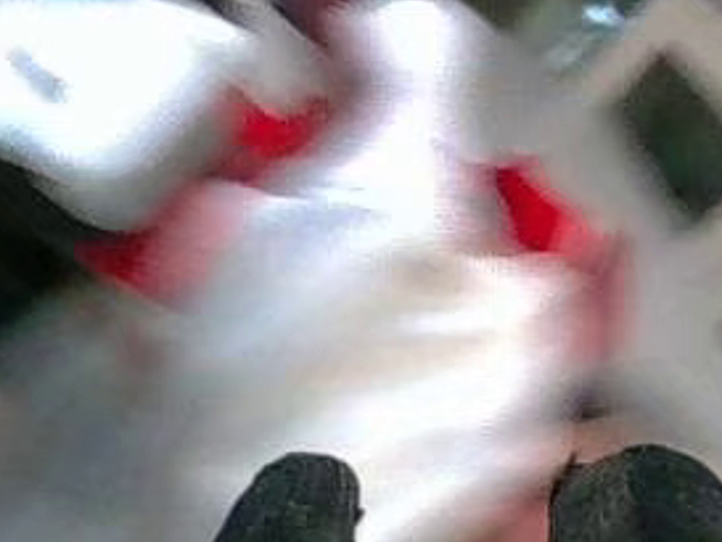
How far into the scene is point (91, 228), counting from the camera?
That's 0.195 m.

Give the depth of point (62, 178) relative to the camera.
0.186 m, roughly.

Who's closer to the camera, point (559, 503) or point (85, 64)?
point (559, 503)

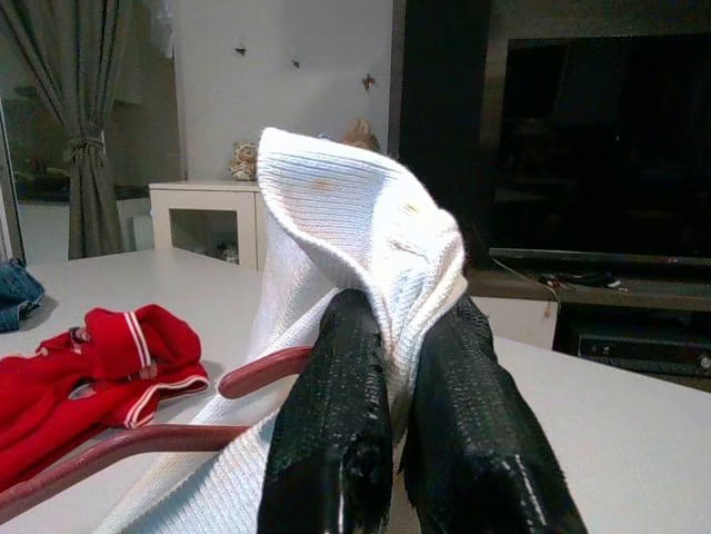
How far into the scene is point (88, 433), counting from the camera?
That's 0.419 m.

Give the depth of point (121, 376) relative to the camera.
0.450 m, roughly.

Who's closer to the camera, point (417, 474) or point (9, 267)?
point (417, 474)

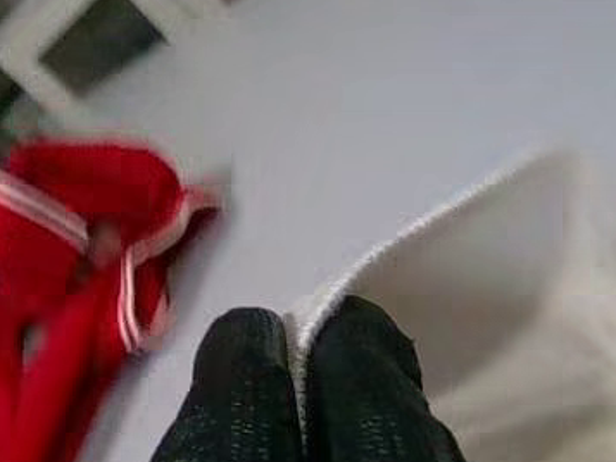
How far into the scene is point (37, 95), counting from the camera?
That's 1.269 m.

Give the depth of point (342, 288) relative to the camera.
0.101 m, roughly.

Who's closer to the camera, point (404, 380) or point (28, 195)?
point (404, 380)

